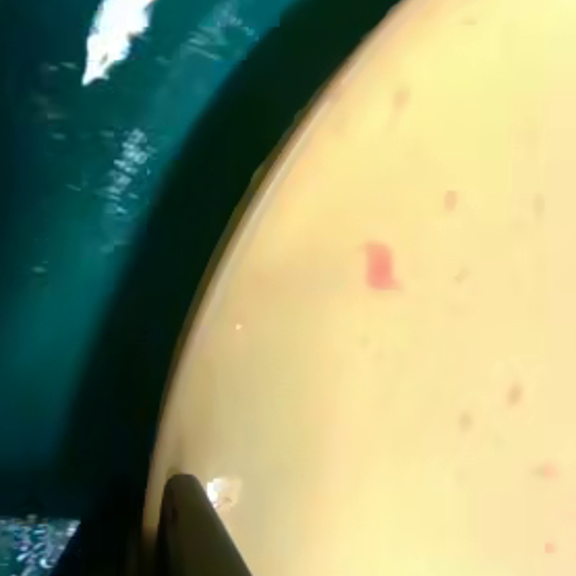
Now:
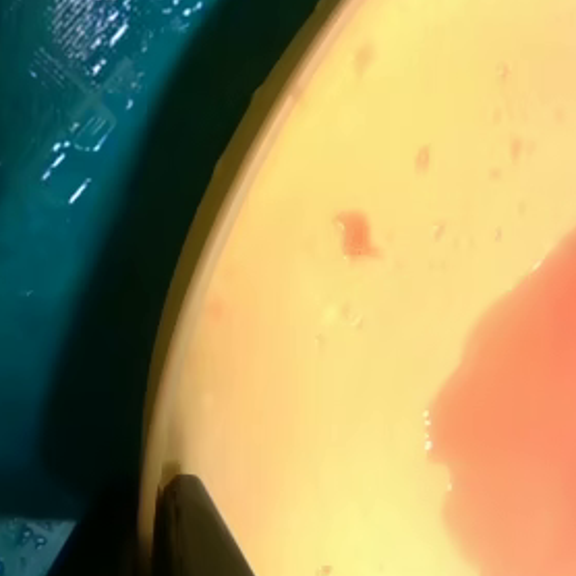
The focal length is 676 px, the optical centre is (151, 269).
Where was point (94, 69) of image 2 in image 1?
moved
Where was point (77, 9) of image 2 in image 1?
moved
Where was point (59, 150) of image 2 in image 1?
moved
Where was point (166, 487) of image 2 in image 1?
on the gripper
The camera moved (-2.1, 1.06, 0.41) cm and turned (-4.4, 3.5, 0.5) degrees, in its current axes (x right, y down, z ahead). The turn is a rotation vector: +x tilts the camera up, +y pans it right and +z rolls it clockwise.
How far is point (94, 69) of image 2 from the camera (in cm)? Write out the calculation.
Same point in image 1: it moved, so can't triangulate
Estimated depth ≈ 7.5 cm
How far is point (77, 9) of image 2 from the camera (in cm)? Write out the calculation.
Same point in image 1: it moved, so can't triangulate
Estimated depth ≈ 7.3 cm
